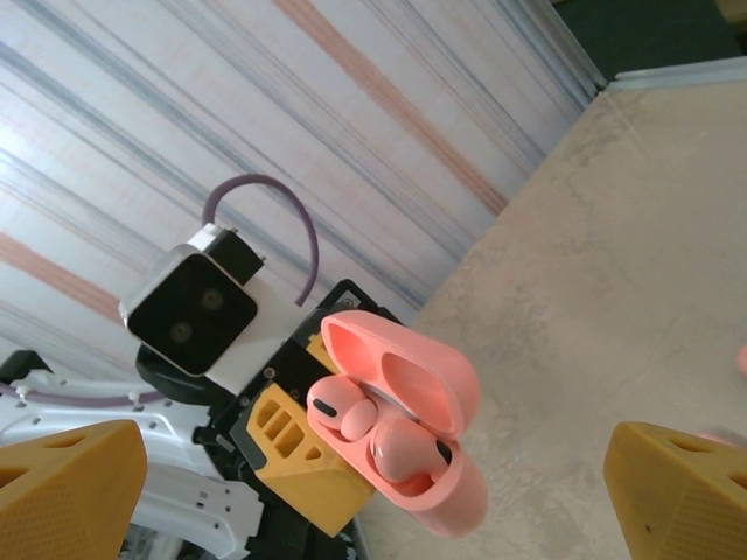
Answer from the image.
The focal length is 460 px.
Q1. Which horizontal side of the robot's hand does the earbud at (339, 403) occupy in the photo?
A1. left

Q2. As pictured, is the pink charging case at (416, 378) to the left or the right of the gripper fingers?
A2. right

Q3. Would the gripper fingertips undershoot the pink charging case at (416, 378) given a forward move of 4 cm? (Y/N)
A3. N

